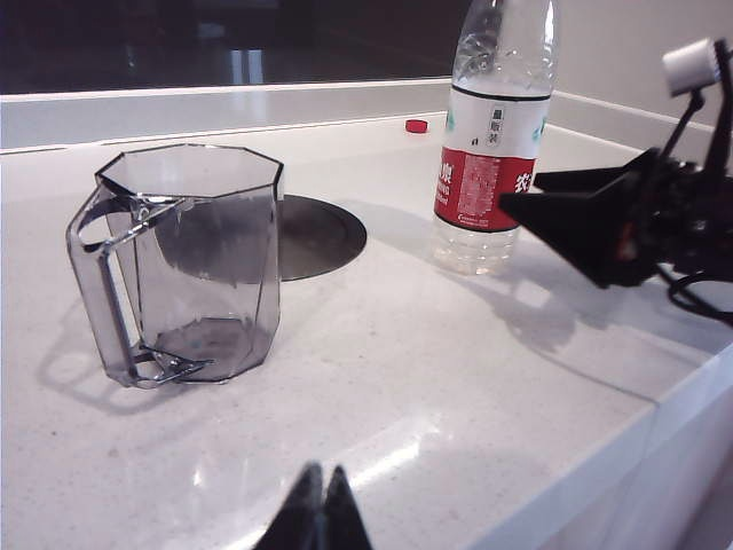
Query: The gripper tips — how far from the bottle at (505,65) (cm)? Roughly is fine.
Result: about 30 cm
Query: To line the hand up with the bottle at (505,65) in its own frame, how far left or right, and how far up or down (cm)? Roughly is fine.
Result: right: 9 cm and up: 4 cm
